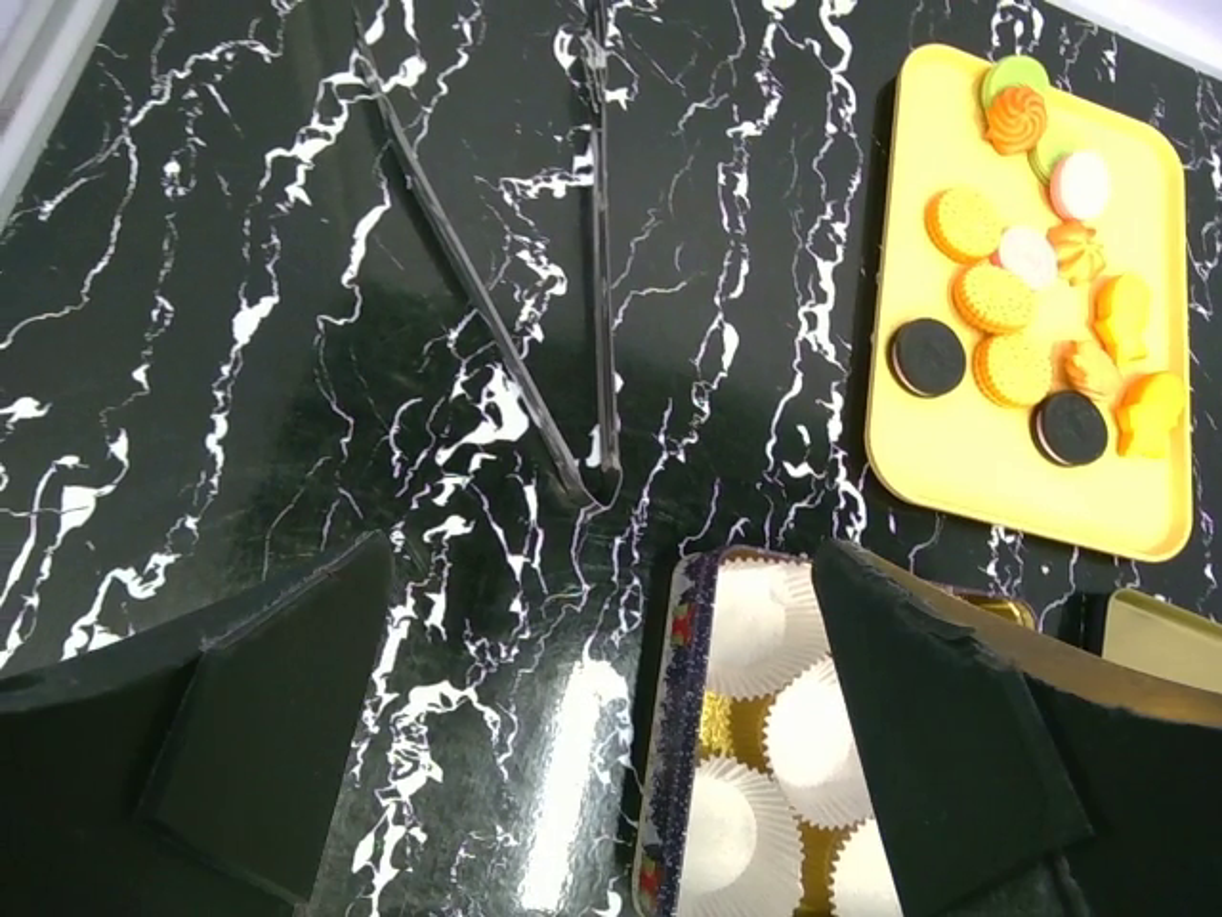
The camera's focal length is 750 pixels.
Estimate the distance from the camera to the white paper cup at (x=770, y=635). Tell me briefly.
=> Looks like 34.1 centimetres.
Estimate the distance from the camera to the black cookie at (x=927, y=354). Tell me briefly.
=> Looks like 42.5 centimetres.
Estimate the distance from the camera to the orange cookie at (x=995, y=300). Tell me briefly.
=> Looks like 44.1 centimetres.
How wide does the hand have to open to take the orange cookie at (x=995, y=300)? Tell me briefly.
=> 5.4 centimetres
